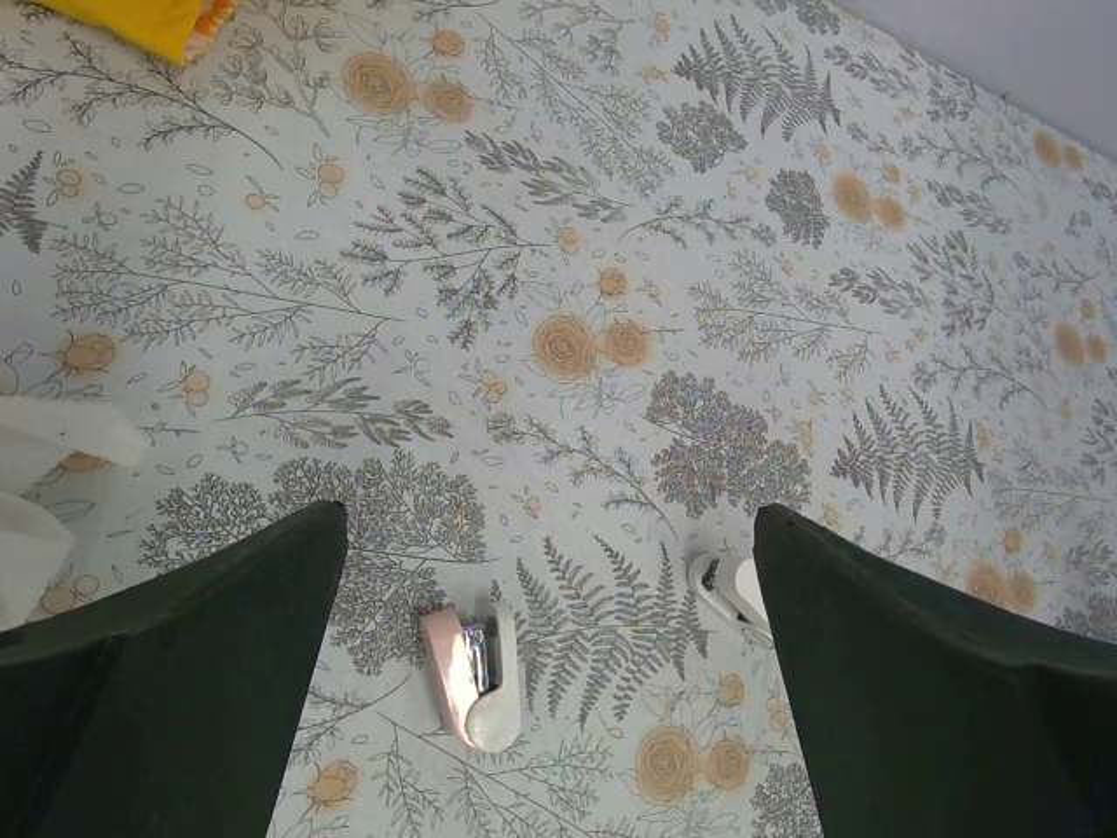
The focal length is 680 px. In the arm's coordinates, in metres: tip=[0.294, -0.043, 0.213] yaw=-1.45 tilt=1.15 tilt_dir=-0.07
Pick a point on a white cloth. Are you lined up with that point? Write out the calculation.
White cloth: at (44, 432)
Spot straight below the gripper: (384, 556)
Offset right in the image ≈ -0.137 m
Offset up in the image ≈ 0.042 m
Image right, in the arm's axes = (cos(yaw), sin(yaw)) = (cos(-1.45), sin(-1.45)) = (0.121, -0.993)
Image up, in the arm's axes = (-sin(yaw), cos(yaw)) = (0.993, 0.121)
Move = offset right × image right + offset up × image up = -0.137 × (0.121, -0.993) + 0.042 × (0.993, 0.121) = (0.025, 0.141) m
Target = tip + move = (0.294, -0.043) + (0.025, 0.141) = (0.319, 0.098) m
Length of the move = √(0.025² + 0.141²) = 0.143 m
Lined up (within 0.02 m)? 0.143 ≥ 0.02, so no
